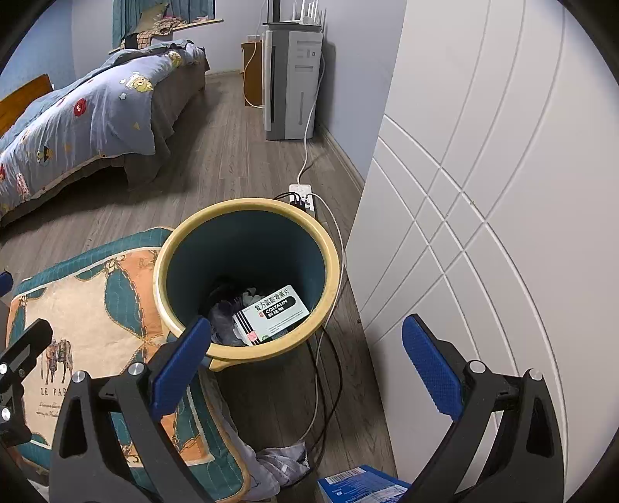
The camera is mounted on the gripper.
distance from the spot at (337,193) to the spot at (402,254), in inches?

approx. 21.3in

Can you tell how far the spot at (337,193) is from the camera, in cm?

approx. 83.9cm

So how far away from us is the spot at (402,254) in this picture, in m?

approx. 0.346m

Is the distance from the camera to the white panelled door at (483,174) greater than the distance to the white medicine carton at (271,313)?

no

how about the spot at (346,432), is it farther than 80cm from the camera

no

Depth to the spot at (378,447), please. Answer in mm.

approx. 359mm

